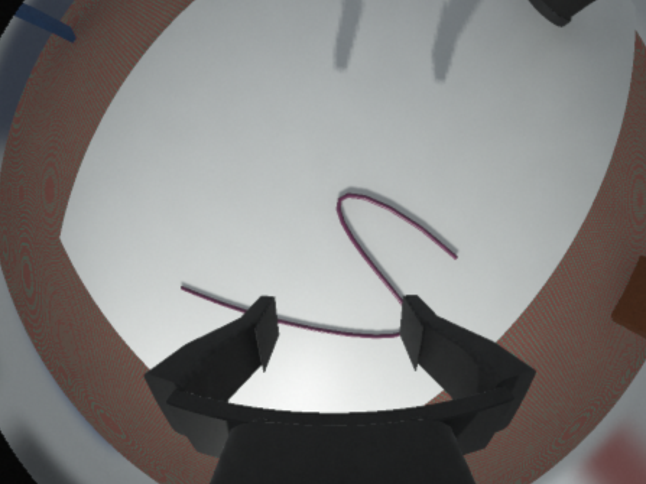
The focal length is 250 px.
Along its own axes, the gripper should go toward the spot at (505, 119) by 16.9 centimeters to the right and 14.2 centimeters up.
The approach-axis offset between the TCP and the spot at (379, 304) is 9.9 centimeters.
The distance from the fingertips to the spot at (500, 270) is 19.2 centimeters.
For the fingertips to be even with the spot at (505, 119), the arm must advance 10.1 centimeters.
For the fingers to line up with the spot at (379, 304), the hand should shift 3.7 centimeters to the right.
